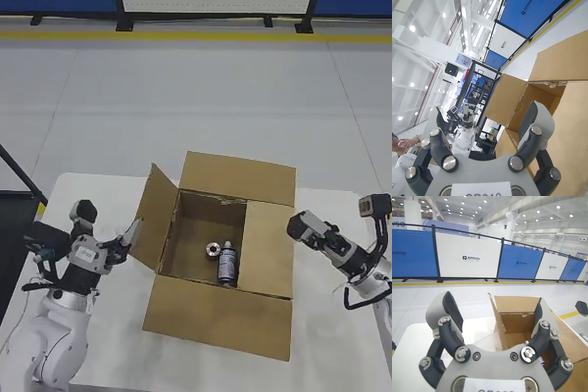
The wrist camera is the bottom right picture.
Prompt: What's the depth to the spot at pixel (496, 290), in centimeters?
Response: approximately 227.8cm

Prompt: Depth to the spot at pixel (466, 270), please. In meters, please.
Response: approximately 2.309m

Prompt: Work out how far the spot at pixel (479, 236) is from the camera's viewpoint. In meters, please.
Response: approximately 2.049m

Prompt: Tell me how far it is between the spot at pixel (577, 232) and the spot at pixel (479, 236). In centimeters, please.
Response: approximately 845.4cm

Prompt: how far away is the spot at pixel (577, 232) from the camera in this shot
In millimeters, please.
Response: approximately 5707mm

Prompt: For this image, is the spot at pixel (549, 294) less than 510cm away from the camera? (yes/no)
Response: yes

